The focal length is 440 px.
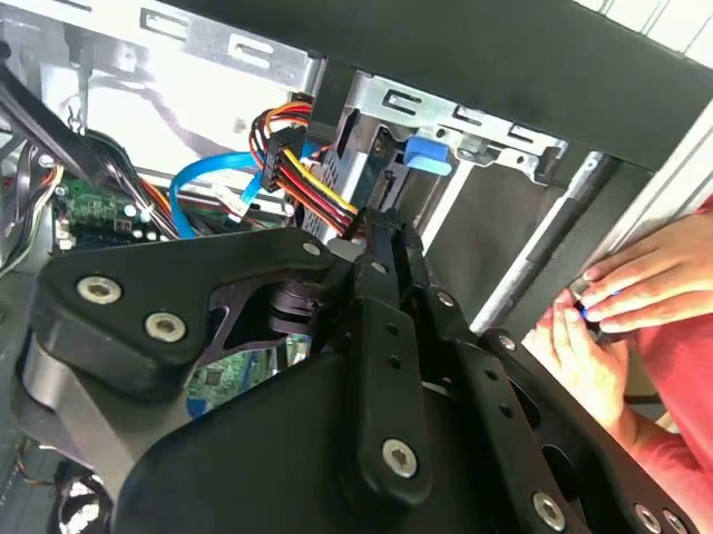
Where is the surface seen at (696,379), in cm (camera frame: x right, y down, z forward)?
(46.2, 15.7, 58.9)

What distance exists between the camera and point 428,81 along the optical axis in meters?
0.131

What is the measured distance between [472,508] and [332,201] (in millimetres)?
112

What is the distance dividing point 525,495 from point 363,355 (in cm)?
3.4

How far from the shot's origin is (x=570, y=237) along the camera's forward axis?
17.8 centimetres

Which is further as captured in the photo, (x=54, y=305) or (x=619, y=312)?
(x=619, y=312)

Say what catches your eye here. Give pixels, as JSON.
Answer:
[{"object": "cables", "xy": [315, 190]}]

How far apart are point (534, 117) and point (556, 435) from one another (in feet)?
0.321

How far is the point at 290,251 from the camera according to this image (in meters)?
0.109

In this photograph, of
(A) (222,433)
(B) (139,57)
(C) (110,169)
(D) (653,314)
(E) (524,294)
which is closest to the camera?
(A) (222,433)

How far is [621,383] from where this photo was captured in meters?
0.509

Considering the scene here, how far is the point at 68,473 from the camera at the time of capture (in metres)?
0.351

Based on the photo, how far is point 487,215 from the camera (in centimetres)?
25.1

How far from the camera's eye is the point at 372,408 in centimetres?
7.1

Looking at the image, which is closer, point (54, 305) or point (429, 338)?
point (54, 305)

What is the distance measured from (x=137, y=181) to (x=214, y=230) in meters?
0.055

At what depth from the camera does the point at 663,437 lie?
0.649 meters

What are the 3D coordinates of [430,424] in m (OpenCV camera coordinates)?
(0.014, 0.031, 0.084)
